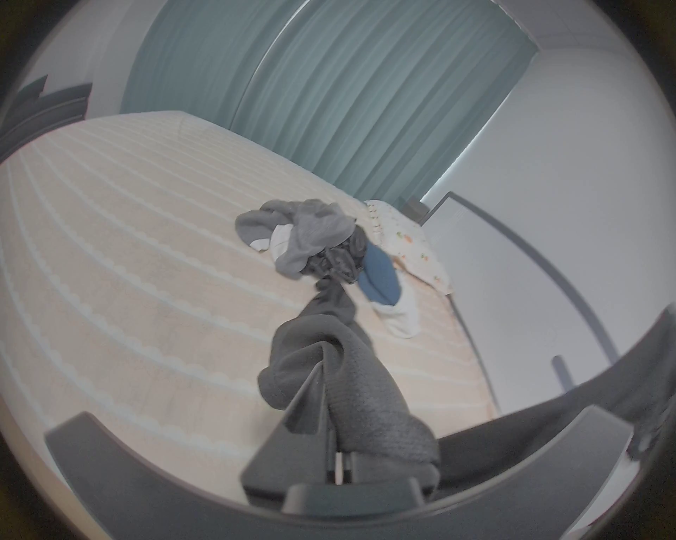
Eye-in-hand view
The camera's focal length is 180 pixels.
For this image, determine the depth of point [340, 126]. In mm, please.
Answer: ~1139 mm.
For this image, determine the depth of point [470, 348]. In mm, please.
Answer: ~573 mm.
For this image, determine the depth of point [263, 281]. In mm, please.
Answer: ~312 mm.
